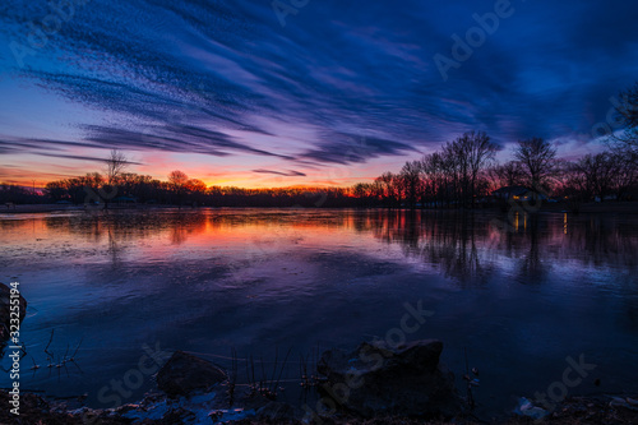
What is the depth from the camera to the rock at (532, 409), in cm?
348.8
